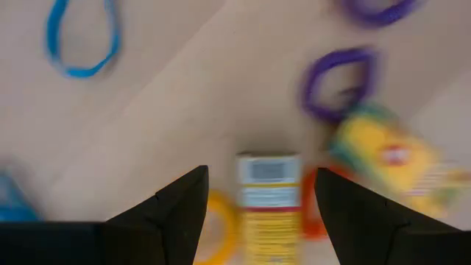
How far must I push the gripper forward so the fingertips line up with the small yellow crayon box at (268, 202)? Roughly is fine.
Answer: 3 centimetres.
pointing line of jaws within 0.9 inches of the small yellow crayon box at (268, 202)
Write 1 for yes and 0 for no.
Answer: 0
